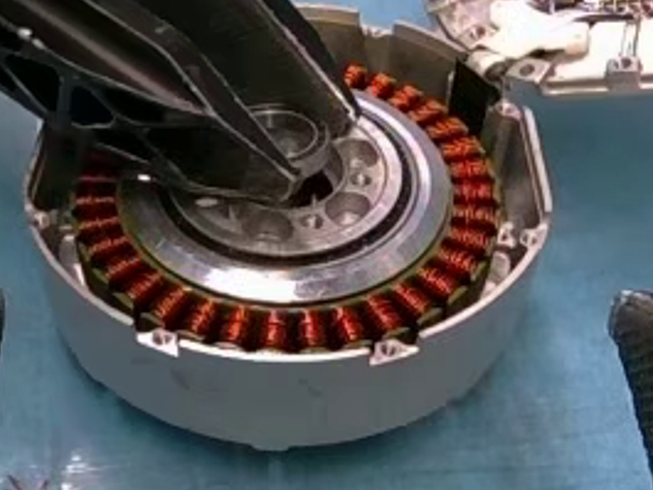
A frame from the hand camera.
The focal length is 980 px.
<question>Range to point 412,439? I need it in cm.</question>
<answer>I'd say 16.7 centimeters.</answer>
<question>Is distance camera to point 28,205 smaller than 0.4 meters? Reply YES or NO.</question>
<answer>YES.</answer>
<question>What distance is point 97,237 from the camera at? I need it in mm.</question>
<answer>Point 97,237 sits about 161 millimeters away.</answer>
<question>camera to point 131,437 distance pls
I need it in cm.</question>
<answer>It's roughly 16.4 centimeters from the lens.</answer>
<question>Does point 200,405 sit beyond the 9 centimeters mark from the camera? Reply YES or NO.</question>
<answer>YES.</answer>
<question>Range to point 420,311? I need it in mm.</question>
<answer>Approximately 152 millimeters.</answer>
